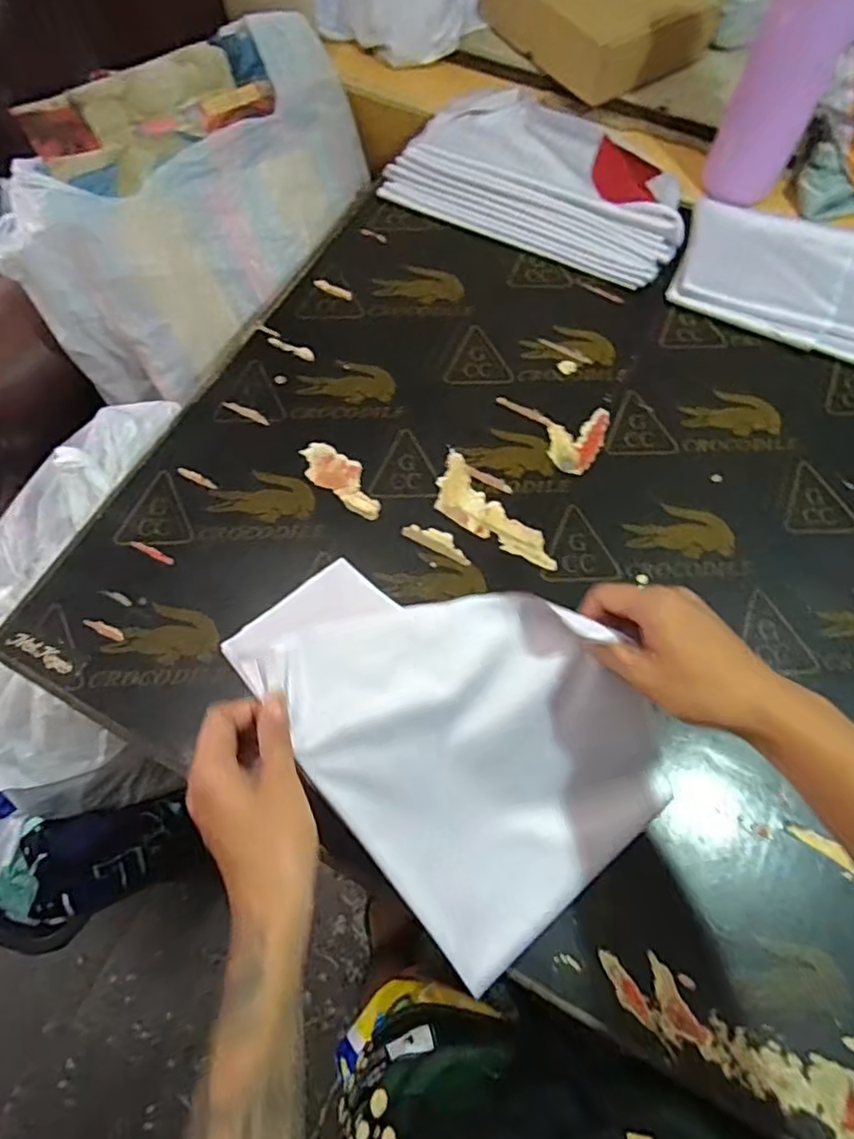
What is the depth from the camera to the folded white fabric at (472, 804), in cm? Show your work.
Edge pixels: (335, 560), (585, 889)
Real size across the view ≈ 30.6 cm
Apparent size = √((585 - 335)² + (889 - 560)²) = 413 px
Focal length ≈ 630 px
Distance = focal length · real size / apparent size = 630 · 30.6 / 413 = 46.7 cm
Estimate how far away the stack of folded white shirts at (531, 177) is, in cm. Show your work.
Edge pixels: (410, 139), (683, 241)
Real size across the view ≈ 37.2 cm
Apparent size = √((683 - 410)² + (241 - 139)²) = 291 px
Distance = focal length · real size / apparent size = 630 · 37.2 / 291 = 80.5 cm
